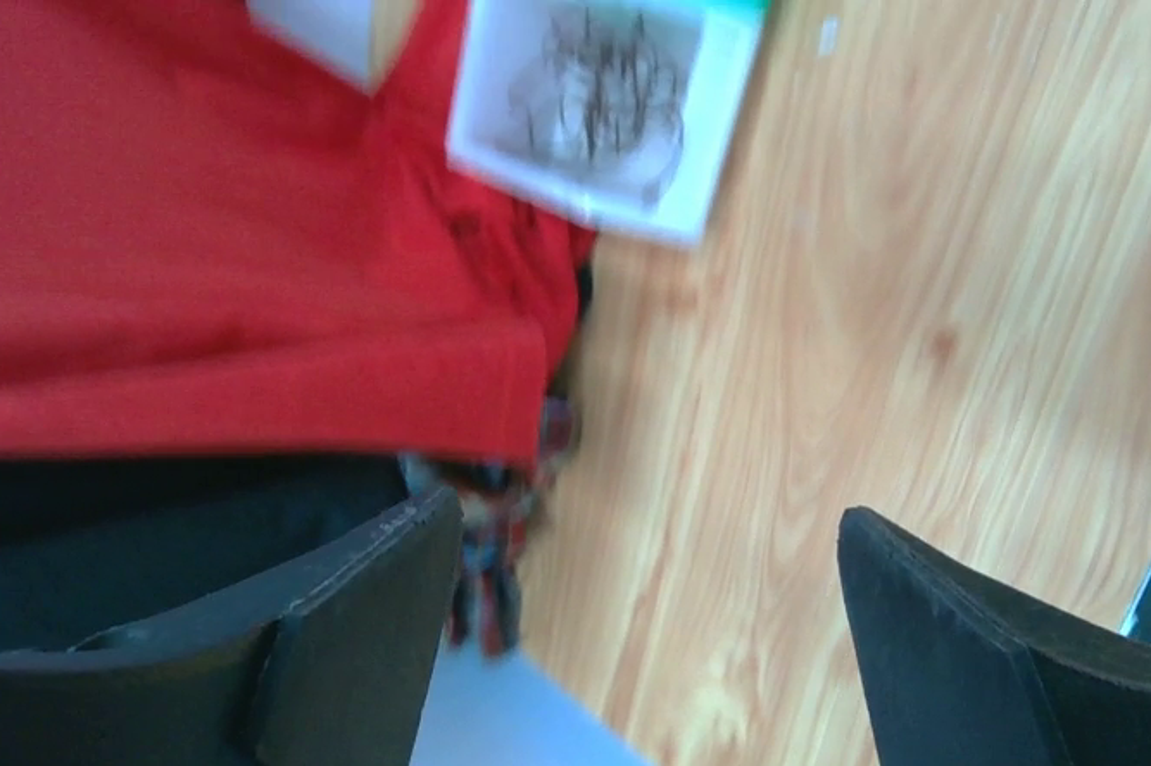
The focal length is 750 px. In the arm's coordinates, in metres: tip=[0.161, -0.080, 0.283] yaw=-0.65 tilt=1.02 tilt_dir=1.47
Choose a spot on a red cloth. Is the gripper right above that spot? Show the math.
Red cloth: at (218, 275)
Where the gripper would land: (1012, 441)
Error right in the image ≈ -0.287 m
Error up in the image ≈ 0.072 m
Image right, in the arm's axes = (cos(yaw), sin(yaw)) = (cos(-0.65), sin(-0.65)) = (0.796, -0.605)
Image up, in the arm's axes = (-sin(yaw), cos(yaw)) = (0.605, 0.796)
Move = error right * image right + error up * image up = -0.287 * (0.796, -0.605) + 0.072 * (0.605, 0.796) = (-0.185, 0.231) m
New position = tip + move = (0.161, -0.080) + (-0.185, 0.231) = (-0.024, 0.151) m
Length of the move = sqrt((-0.185)^2 + 0.231^2) = 0.296 m
Lined up (within 0.02 m)? 0.296 >= 0.02, so no
